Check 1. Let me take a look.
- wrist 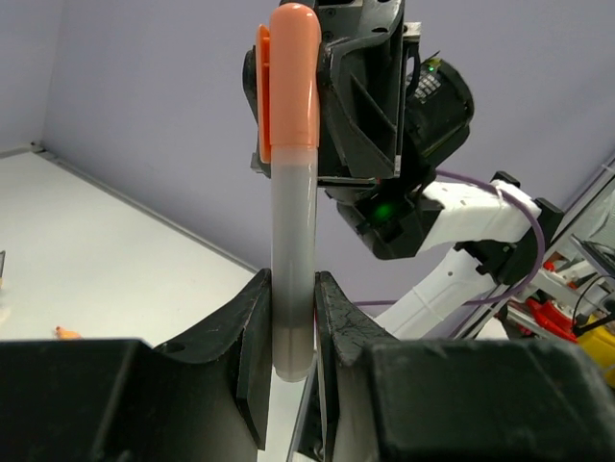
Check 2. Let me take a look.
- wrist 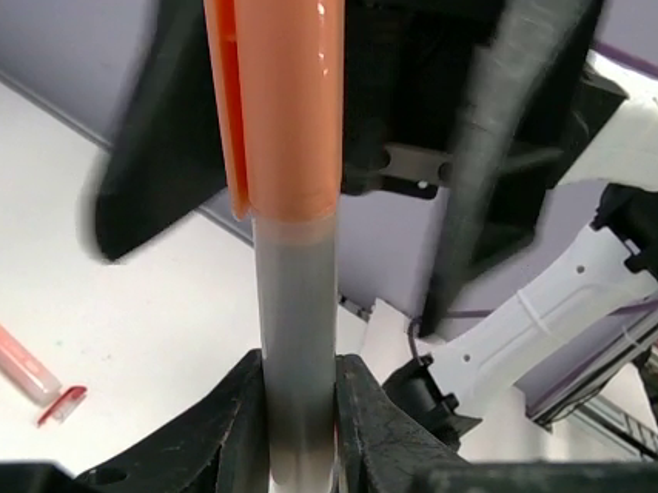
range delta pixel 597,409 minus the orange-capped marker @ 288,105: 0.90 metres
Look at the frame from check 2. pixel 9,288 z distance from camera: 0.54 metres
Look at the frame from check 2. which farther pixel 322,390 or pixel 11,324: pixel 11,324
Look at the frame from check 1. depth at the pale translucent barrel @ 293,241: 0.12 metres
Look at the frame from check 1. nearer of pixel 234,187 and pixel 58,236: pixel 58,236
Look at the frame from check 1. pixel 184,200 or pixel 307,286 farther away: pixel 184,200
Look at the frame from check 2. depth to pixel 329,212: 0.10 metres
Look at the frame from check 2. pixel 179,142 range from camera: 0.13 metres
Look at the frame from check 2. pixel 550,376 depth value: 0.85 metres
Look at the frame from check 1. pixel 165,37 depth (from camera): 0.70 metres
